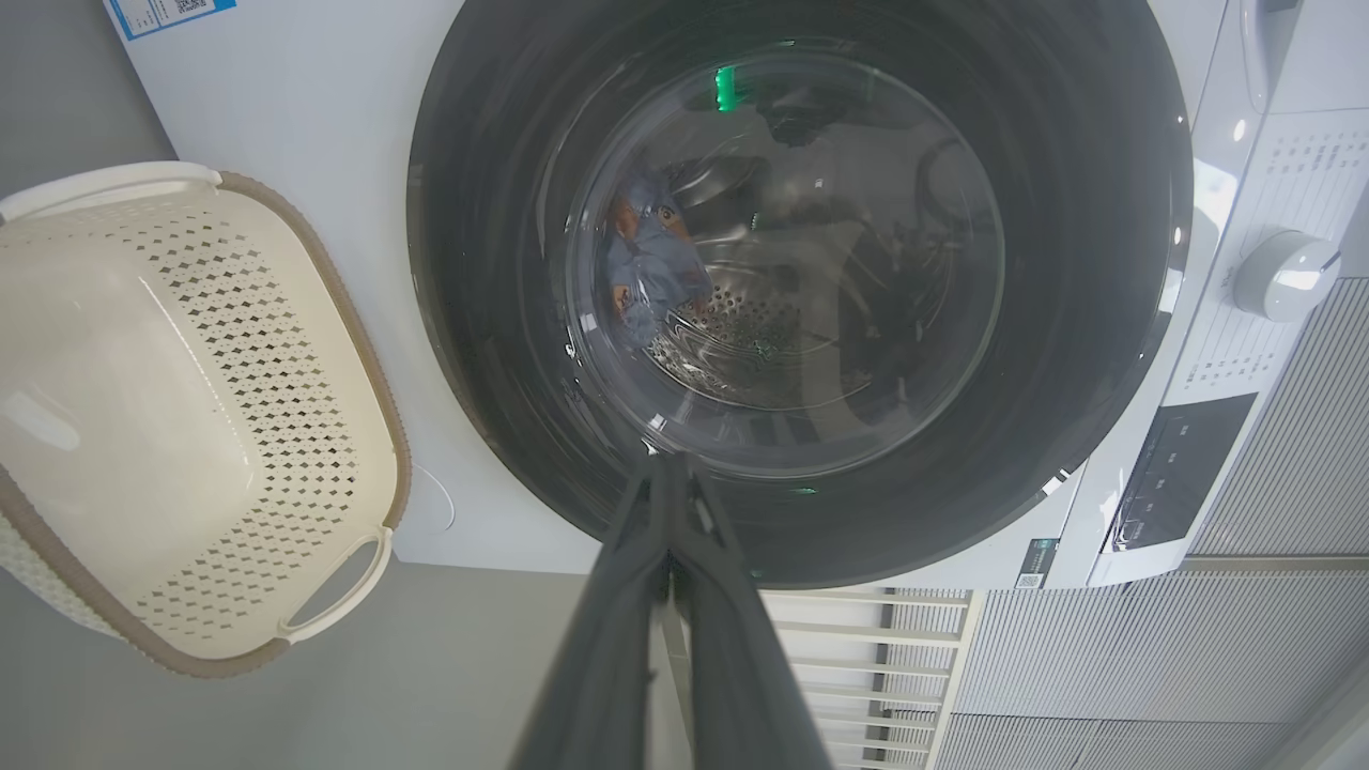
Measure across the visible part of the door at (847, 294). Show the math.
Physical size: about 44.1 cm
Edge pixels: (417, 294), (1160, 294)
Apparent size = 1160 - 417 = 743 px
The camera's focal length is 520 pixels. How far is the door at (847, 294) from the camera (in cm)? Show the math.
Depth = focal length * physical size / apparent size = 520 * 44.1 / 743 = 30.9 cm
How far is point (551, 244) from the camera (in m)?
0.346
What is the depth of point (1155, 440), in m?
0.356
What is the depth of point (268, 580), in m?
0.366
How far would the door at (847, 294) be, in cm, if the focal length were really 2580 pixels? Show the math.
Depth = focal length * physical size / apparent size = 2580 * 44.1 / 743 = 153.1 cm
